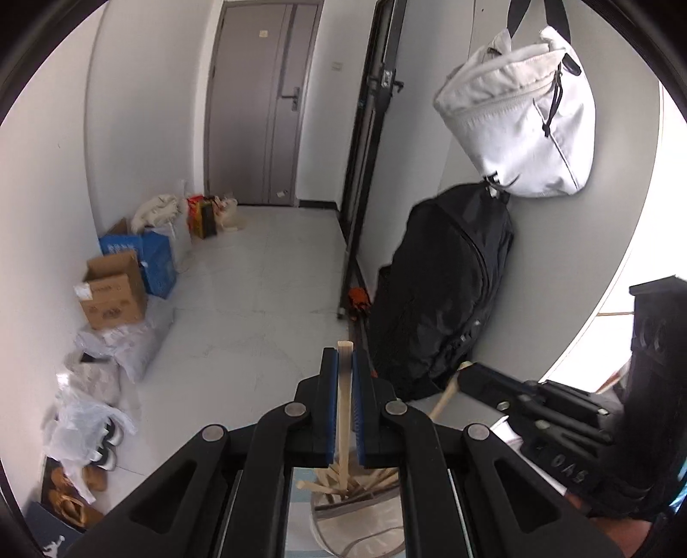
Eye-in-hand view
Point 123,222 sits 93.0 centimeters from the camera.
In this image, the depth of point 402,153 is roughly 88.0 centimeters.
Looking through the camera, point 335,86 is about 166.7 centimeters away.
